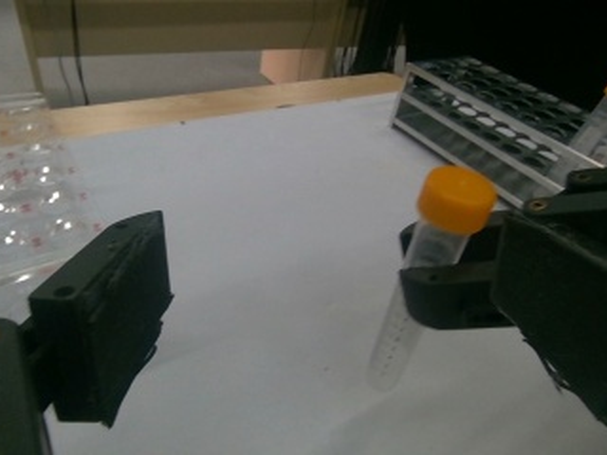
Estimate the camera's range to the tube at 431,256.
About 134 millimetres
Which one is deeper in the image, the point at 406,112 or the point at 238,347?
The point at 406,112
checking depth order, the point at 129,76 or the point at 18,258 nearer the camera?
The point at 18,258
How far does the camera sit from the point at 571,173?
About 152 millimetres
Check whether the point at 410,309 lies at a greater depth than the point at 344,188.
No
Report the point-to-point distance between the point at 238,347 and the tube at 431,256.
About 133 millimetres
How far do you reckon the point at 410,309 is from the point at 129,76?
About 2249 millimetres
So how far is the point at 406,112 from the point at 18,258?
About 399 millimetres
